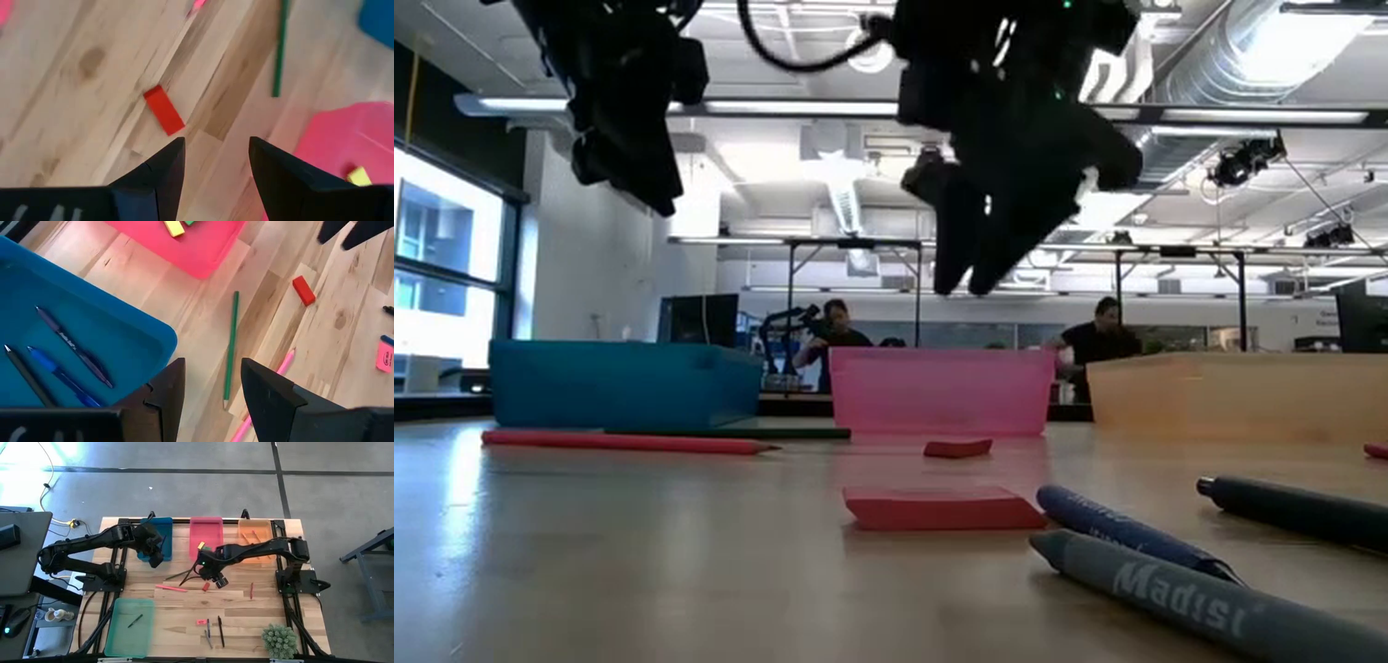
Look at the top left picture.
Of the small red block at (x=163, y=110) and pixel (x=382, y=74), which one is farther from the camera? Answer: pixel (x=382, y=74)
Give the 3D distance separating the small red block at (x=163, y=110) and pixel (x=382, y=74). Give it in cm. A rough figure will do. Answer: 26 cm
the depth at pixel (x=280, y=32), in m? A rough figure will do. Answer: 0.22 m
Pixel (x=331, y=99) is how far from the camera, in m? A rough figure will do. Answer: 0.23 m
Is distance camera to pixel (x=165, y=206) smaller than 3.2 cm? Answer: no
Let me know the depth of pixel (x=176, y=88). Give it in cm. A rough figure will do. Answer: 20 cm
